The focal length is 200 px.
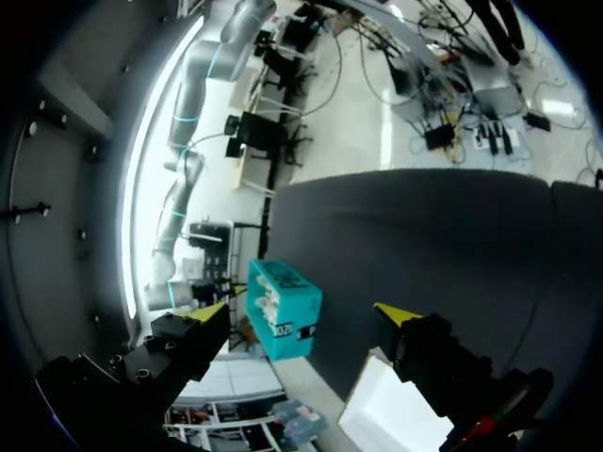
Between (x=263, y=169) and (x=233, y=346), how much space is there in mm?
3295

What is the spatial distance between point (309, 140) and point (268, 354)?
2442 millimetres

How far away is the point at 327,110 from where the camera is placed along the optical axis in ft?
6.922

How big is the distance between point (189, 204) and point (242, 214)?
915 mm

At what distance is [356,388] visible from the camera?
1.064ft

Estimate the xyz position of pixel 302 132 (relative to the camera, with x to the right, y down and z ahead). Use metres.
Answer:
(-0.004, -1.432, 2.613)

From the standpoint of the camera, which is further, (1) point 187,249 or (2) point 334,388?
(1) point 187,249

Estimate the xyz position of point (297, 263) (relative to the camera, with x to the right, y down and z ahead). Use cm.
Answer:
(-2.5, 13.2, 82.9)

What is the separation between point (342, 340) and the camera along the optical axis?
1.736 feet

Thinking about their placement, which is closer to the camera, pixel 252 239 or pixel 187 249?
pixel 187 249

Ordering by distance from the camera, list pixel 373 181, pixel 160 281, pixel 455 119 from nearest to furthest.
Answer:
pixel 373 181
pixel 160 281
pixel 455 119

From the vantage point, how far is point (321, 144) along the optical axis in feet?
7.134

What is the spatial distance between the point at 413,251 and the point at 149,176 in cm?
353.0

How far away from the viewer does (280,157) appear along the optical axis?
3204 mm

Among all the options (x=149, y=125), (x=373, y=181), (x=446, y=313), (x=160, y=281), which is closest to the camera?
(x=446, y=313)

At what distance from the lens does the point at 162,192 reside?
101.23 inches

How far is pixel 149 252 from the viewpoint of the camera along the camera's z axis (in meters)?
2.609

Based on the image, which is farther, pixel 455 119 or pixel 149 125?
pixel 149 125

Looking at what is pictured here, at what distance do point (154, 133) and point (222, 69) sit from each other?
316.7 centimetres

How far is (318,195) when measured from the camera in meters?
0.724

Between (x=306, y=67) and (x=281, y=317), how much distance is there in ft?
12.754

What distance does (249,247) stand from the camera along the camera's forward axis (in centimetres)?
341.2

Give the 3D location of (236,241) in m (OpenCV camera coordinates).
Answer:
(-1.152, 0.168, 3.279)
